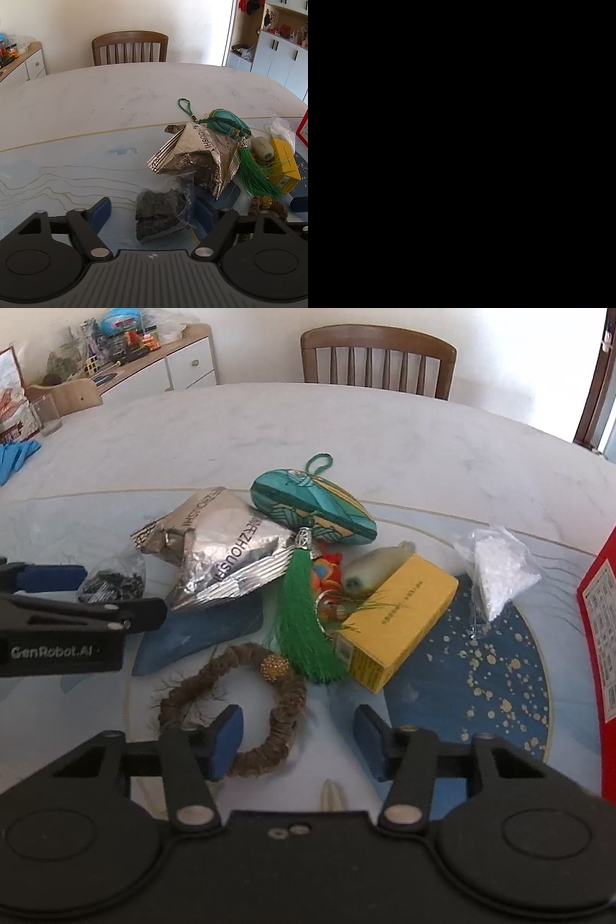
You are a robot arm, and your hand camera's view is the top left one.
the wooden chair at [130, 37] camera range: 87.9 centimeters.
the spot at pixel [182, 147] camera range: 16.6 centimeters.
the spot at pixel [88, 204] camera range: 16.5 centimeters.
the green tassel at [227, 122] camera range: 18.6 centimeters.
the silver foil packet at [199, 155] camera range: 16.2 centimeters.
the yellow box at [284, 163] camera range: 17.3 centimeters.
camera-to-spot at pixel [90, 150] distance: 21.6 centimeters.
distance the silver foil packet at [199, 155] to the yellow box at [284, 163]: 11.9 centimeters.
